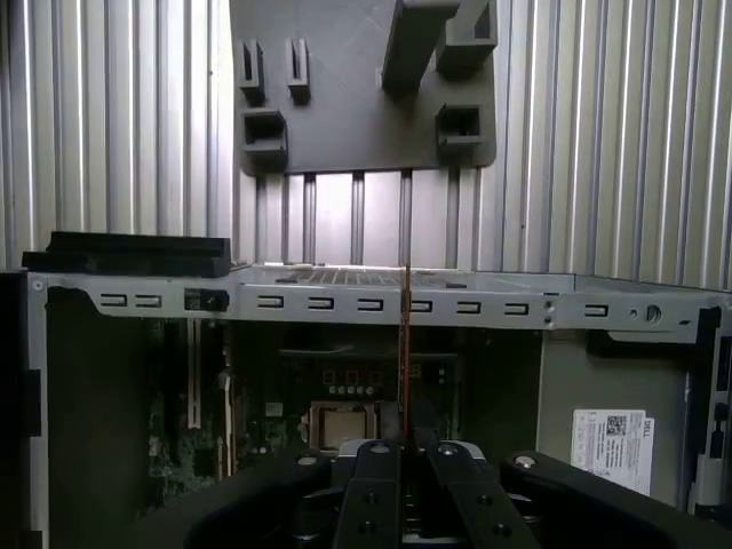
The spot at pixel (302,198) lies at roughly 362 millimetres from the camera.
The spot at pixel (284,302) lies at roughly 200 millimetres from the camera.
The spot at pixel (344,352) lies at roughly 360 millimetres from the camera.
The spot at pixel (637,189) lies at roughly 373 millimetres from the camera.
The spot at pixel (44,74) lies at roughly 345 millimetres from the camera.
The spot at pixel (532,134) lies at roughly 367 millimetres from the camera.
